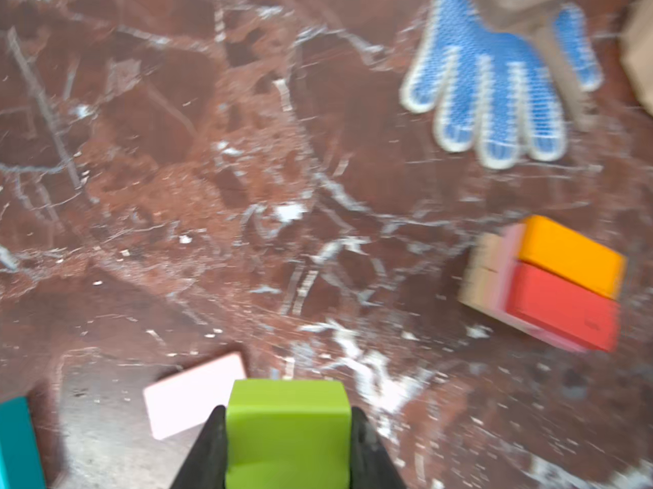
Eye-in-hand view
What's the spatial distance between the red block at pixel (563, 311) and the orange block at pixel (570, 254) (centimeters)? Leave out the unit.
3.5

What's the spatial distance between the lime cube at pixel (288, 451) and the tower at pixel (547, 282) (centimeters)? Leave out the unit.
20.8

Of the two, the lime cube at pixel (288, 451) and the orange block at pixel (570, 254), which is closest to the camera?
lime cube

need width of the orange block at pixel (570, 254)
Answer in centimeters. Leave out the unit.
3.0

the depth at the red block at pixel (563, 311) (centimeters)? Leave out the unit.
20.8

